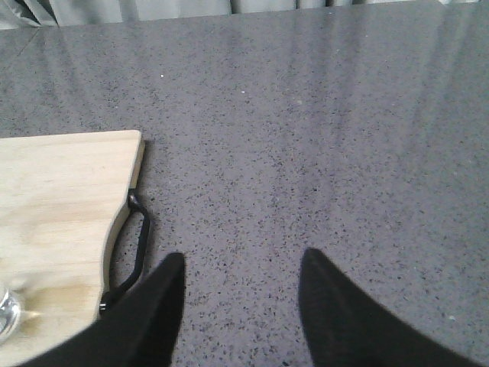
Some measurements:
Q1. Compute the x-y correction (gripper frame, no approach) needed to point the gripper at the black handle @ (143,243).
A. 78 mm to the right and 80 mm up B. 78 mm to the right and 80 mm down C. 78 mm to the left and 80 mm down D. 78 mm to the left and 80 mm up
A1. C. 78 mm to the left and 80 mm down

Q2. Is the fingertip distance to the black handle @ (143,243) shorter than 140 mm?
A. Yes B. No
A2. B. No

